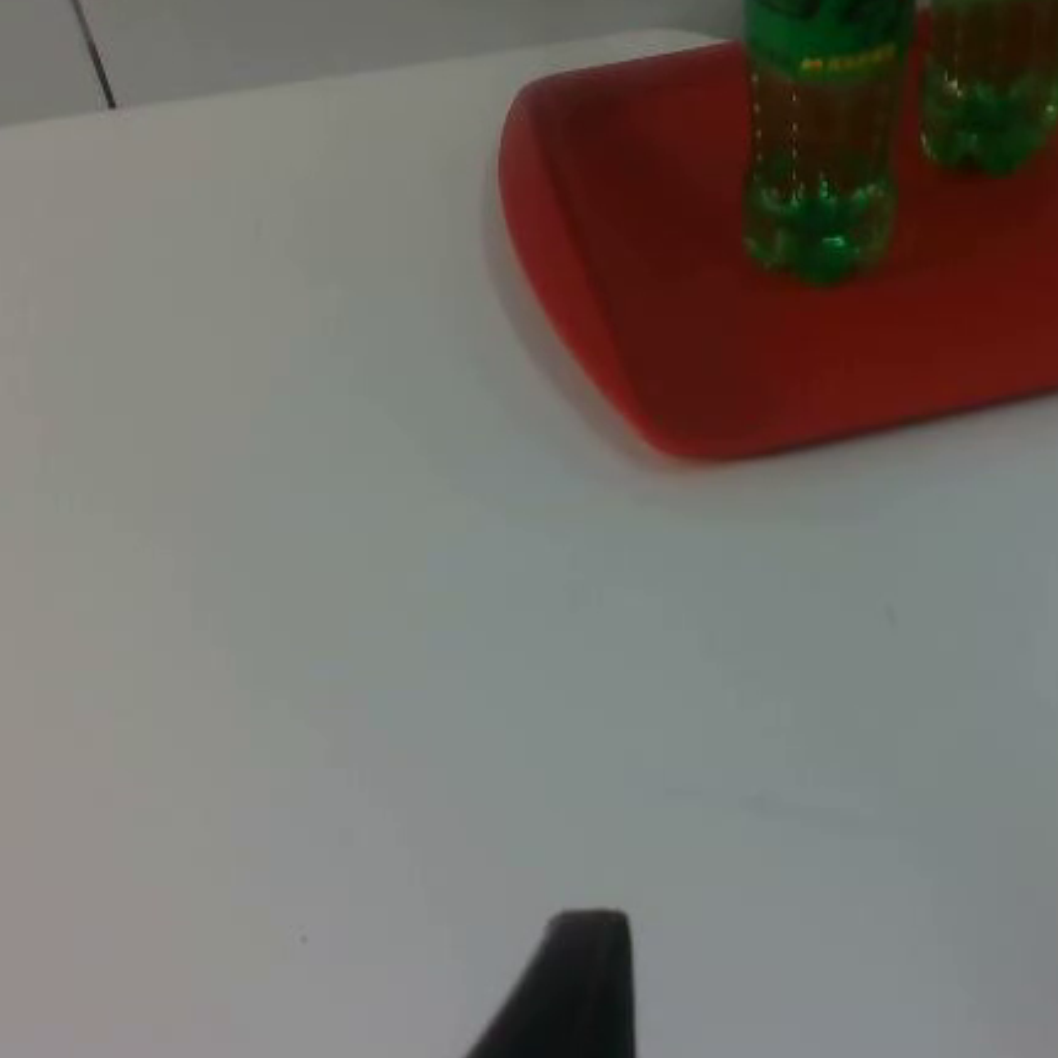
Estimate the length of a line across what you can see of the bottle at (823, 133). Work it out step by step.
True size ~ 5.3 cm
Edges: (753, 132), (892, 134)
Apparent size = sqrt((892 - 753)**2 + (134 - 132)**2) = 139 px
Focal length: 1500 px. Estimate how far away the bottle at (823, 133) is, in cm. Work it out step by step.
Depth = focal length * true size / apparent size = 1500 * 5.3 / 139 = 57.2 cm
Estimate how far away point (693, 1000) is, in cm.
42.1
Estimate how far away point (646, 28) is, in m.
0.75
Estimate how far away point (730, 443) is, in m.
0.55
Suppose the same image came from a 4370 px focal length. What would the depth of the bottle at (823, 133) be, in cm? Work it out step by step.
Depth = focal length * true size / apparent size = 4370 * 5.3 / 139 = 166.6 cm
